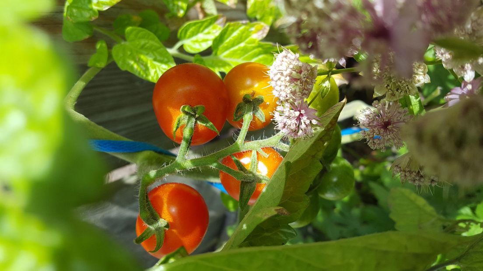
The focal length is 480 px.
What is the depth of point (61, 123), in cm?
9.0
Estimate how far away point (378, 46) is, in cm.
11.7
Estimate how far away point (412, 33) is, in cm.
11.6
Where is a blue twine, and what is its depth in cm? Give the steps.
Position in the image: (145, 145)
Edge pixels: (94, 149), (361, 130)
Size in the image = √((361 - 94)² + (149 - 130)²) = 268 px
Actual size ≈ 12.1 cm
Depth = focal length × actual size / size in the image = 480 × 12.1 / 268 = 21.7 cm
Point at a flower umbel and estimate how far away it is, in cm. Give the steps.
Position in the image: (292, 77)
Edge pixels: (280, 52), (302, 99)
Size in the image = √((302 - 280)² + (99 - 52)²) = 52 px
Actual size ≈ 1.8 cm
Depth = focal length × actual size / size in the image = 480 × 1.8 / 52 = 16.6 cm
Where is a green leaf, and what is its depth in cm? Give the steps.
Position in the image: (289, 182)
Edge pixels: (229, 248), (344, 101)
Size in the image = √((344 - 229)² + (248 - 101)²) = 187 px
Actual size ≈ 6.6 cm
Depth = focal length × actual size / size in the image = 480 × 6.6 / 187 = 16.9 cm
